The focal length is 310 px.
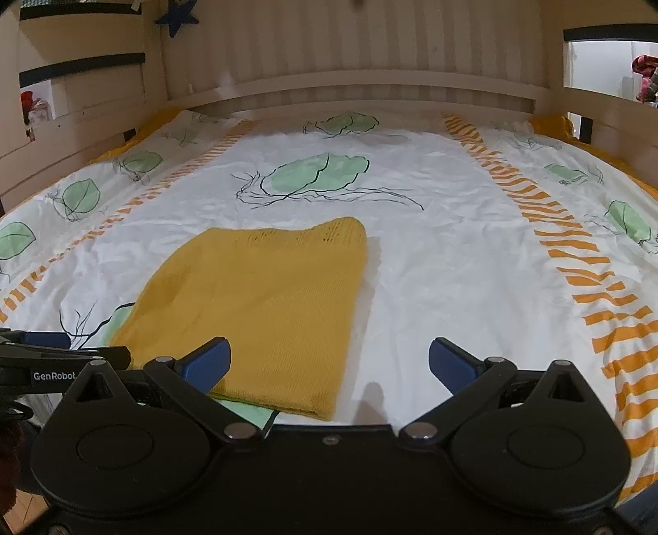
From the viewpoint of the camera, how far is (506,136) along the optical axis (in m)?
0.79

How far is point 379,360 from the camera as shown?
21.0cm

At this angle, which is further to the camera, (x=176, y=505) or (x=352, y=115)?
(x=352, y=115)

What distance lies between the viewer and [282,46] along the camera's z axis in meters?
1.07

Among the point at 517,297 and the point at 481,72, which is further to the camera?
the point at 481,72

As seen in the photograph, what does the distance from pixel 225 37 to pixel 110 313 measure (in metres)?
1.39

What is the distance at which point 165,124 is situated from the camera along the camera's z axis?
1.04 metres

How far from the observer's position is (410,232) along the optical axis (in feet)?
1.20

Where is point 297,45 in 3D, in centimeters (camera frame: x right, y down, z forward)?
(-14.9, -97.2, 106.8)

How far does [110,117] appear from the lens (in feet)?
2.98

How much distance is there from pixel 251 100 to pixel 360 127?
1.945ft

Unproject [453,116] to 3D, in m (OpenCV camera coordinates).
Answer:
(0.452, -0.573, 0.980)

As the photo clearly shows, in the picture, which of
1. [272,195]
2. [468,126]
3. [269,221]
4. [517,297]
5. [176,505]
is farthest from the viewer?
[468,126]

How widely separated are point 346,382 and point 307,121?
1.11 metres

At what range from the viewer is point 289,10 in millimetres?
972

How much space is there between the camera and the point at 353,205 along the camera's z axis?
1.481ft

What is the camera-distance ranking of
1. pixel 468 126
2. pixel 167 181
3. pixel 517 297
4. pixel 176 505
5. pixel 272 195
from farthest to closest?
pixel 468 126 → pixel 167 181 → pixel 272 195 → pixel 517 297 → pixel 176 505

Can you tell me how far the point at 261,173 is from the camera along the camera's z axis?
0.68 m

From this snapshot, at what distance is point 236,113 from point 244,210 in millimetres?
996

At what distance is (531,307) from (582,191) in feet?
1.51

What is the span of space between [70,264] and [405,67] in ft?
4.32

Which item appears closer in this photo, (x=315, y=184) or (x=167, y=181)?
(x=315, y=184)

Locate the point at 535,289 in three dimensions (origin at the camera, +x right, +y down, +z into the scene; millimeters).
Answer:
(200, 18, 255)
